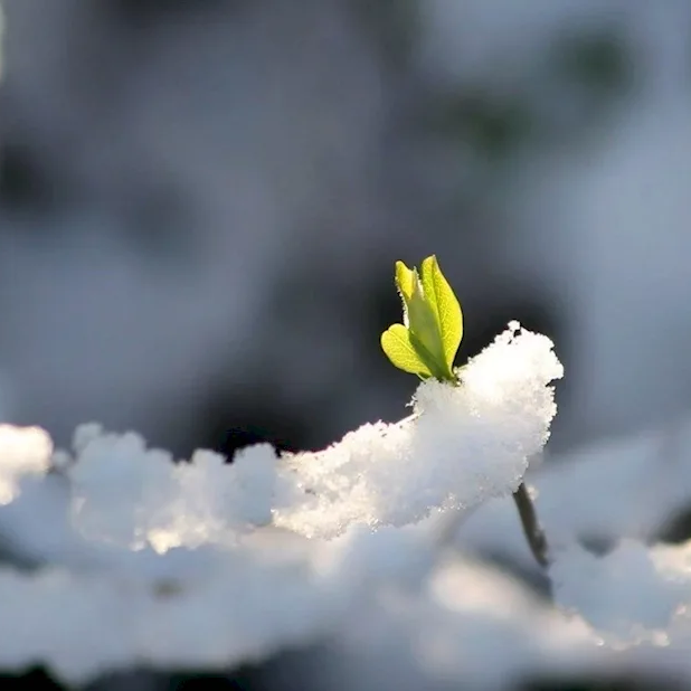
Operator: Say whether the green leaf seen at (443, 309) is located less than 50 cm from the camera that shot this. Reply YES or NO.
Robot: YES
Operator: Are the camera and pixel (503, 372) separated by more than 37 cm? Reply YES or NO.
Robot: NO
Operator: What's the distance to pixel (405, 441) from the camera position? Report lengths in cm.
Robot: 23.1 cm
